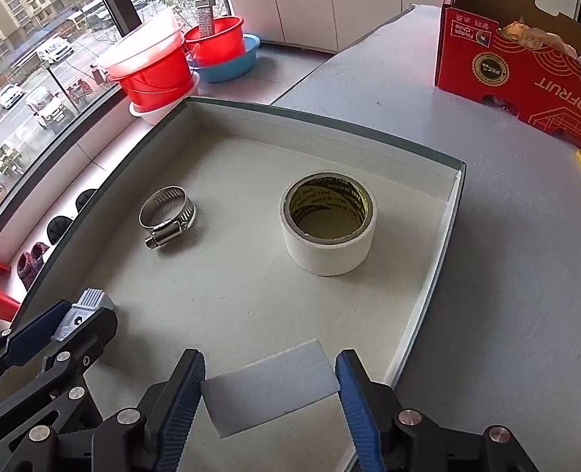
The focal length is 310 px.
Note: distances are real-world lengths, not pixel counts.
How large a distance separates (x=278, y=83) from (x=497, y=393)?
4.337 ft

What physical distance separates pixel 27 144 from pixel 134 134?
0.505 metres

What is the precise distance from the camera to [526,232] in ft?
0.538

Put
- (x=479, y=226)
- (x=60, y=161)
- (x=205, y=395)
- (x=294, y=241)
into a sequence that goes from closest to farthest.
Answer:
(x=205, y=395) < (x=294, y=241) < (x=479, y=226) < (x=60, y=161)

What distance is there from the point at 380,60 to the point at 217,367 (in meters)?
0.314

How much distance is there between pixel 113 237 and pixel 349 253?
6.35 inches

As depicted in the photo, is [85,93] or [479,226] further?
[85,93]

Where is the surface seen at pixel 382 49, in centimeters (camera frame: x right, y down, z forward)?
(10.4, -21.1, 29.7)

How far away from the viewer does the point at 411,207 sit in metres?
0.179

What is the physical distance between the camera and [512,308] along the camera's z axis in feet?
0.464

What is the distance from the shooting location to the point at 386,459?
0.198 feet

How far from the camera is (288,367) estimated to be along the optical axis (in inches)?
4.24

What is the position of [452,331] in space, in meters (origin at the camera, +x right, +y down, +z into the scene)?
(0.084, 0.046, 0.141)

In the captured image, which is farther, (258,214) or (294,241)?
(258,214)

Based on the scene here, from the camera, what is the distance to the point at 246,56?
1243 millimetres

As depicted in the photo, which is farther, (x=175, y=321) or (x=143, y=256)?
(x=143, y=256)

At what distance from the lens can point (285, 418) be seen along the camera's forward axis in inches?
4.99

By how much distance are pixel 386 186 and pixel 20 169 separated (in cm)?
147.9

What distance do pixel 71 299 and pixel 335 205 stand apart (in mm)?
184

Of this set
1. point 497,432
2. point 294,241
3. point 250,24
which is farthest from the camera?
point 250,24

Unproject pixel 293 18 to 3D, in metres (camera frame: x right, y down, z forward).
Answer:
(0.028, -0.972, 1.153)

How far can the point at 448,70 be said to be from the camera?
0.227m

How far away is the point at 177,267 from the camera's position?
175mm
